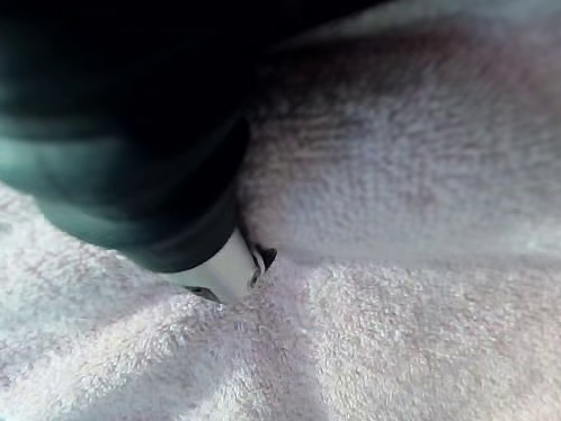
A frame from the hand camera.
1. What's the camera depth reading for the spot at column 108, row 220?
Roughly 7.3cm.
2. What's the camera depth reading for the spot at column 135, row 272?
Roughly 10.5cm.
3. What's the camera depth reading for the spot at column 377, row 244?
Roughly 10.7cm.
